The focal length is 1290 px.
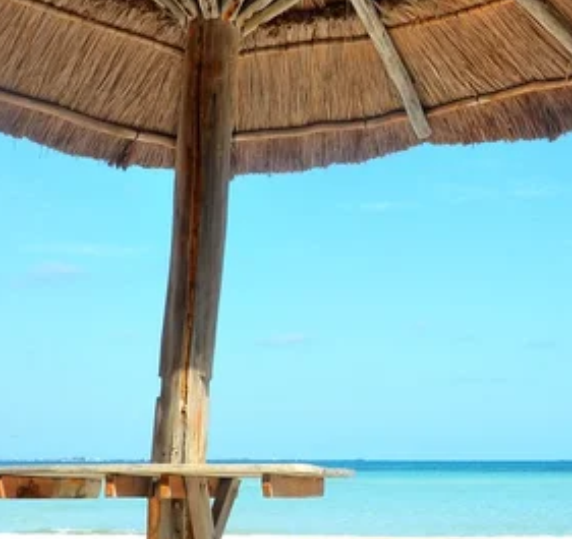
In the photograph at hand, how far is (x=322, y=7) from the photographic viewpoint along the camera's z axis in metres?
5.57

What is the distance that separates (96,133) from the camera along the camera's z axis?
596 centimetres

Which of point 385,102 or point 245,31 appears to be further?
point 385,102

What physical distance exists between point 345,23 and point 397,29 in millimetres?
237

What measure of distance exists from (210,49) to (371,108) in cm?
179

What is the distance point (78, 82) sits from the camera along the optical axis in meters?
5.73

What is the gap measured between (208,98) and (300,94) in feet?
5.59

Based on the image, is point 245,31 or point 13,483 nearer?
point 13,483

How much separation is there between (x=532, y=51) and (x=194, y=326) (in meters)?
2.18

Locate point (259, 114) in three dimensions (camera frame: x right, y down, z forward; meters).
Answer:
(-0.12, -0.72, 6.01)

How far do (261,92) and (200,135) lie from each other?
1.75 metres

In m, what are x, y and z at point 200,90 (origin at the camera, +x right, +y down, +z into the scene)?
(-0.28, -0.59, 4.26)

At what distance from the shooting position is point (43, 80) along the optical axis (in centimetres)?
567

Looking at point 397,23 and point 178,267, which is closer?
point 178,267

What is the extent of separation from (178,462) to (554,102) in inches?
100

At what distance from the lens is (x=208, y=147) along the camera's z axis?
4220mm

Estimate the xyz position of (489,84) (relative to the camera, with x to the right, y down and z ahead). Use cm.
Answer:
(87, -80, 560)

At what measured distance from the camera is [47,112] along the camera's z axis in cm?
576

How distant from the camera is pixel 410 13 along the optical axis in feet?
17.9

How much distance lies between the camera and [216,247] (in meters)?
4.16

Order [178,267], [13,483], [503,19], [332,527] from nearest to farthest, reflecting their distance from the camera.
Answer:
1. [13,483]
2. [178,267]
3. [503,19]
4. [332,527]

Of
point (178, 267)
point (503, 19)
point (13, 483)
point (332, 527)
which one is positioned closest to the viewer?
point (13, 483)

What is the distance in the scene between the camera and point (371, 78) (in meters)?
5.84
